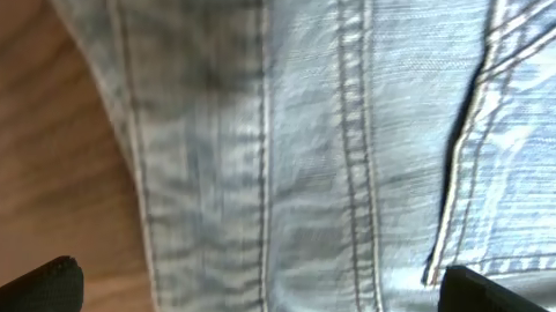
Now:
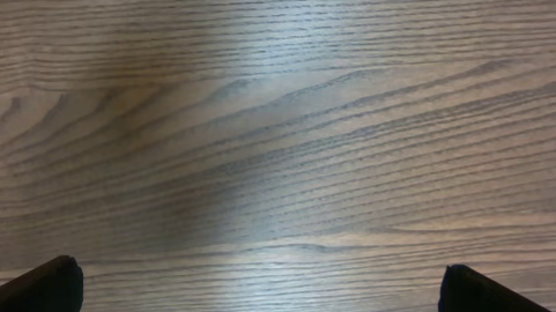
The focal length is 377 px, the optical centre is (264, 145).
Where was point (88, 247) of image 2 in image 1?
[101, 252]
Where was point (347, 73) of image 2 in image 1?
out of view
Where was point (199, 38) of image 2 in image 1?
out of view
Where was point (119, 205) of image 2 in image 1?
[133, 180]
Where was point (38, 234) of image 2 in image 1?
[17, 243]
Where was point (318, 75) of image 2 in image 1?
out of view
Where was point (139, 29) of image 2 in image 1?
out of view
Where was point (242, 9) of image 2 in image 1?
out of view
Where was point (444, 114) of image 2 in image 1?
out of view
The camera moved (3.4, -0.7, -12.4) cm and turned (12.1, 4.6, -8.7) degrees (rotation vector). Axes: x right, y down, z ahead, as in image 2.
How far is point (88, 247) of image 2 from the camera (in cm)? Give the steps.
Match in image 1: (101, 252)
Lens distortion: small
With the camera's turn undone = (101, 252) rotated by (-12.1, -4.6, 8.7) degrees = (25, 319)
Parallax in y = 319 - 247 = 72 px
Pixels from centre = 319 - 145 = 174 px
Depth = (focal length * move down - pixels from centre * move ahead) / parallax = (377 * (-0.7) - 174 * (-12.4)) / 72 = (-263.9 - (-2157.6)) / 72 = 1893.7 / 72 = 26.3 cm
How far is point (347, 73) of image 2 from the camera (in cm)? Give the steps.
Match in image 1: out of view, so can't triangulate
Estimated depth ≈ 25.7 cm
